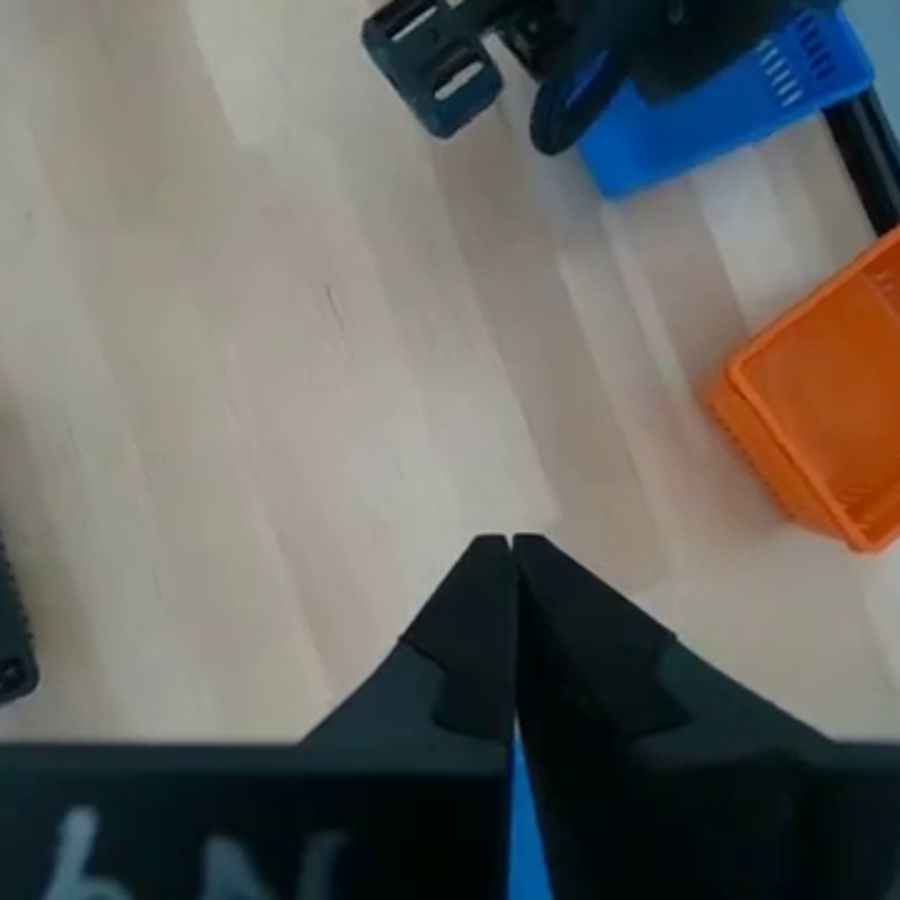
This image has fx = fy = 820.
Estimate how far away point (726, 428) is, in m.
0.445
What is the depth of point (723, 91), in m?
0.460
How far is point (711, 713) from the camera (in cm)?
6.3
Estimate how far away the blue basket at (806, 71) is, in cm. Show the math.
Physical size ≈ 15.5 cm
Edges: (586, 159), (856, 39)
Size in pixels = √((856 - 586)² + (159 - 39)²) = 295 px
Depth = focal length × physical size / size in pixels = 820 × 15.5 / 295 = 43.1 cm
